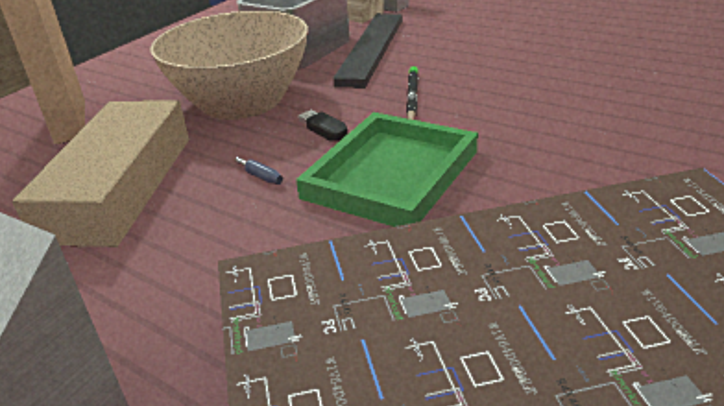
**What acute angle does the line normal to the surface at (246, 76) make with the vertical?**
71°

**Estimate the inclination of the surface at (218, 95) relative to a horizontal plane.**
62°

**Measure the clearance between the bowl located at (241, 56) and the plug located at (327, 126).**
2.6 cm

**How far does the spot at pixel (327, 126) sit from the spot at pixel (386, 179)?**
7.2 cm

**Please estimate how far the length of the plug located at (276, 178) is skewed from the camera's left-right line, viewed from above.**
41°

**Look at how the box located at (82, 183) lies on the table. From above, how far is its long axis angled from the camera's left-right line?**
84°

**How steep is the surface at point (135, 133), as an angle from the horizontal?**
0°

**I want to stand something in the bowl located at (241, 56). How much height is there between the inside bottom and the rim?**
5.0 cm

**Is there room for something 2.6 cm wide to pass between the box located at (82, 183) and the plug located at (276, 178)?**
Yes

